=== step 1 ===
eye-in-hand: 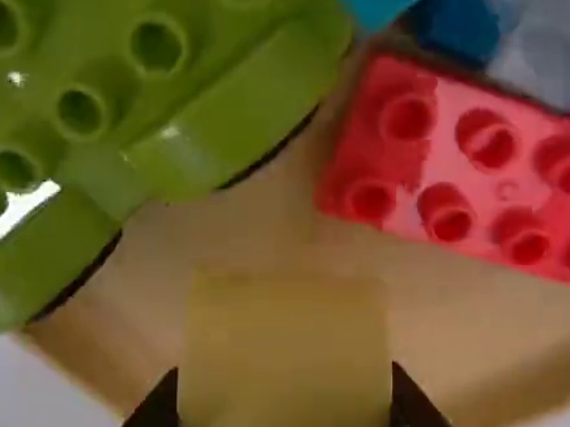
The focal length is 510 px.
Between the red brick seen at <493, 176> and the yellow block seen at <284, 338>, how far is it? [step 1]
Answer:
4.7 cm
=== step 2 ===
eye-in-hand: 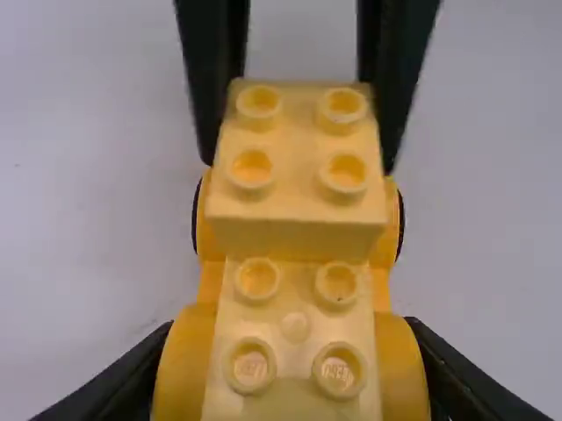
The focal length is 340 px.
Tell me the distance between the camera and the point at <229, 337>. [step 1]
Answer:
7.7 cm
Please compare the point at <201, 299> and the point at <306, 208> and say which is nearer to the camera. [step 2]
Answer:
the point at <306, 208>
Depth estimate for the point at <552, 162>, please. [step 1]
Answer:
8.7 cm
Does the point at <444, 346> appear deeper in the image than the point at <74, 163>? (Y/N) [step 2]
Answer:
N
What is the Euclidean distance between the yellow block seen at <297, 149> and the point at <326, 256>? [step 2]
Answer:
2.3 cm
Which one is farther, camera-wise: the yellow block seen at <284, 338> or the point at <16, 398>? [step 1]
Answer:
the point at <16, 398>
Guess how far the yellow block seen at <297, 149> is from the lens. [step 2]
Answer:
6.9 cm
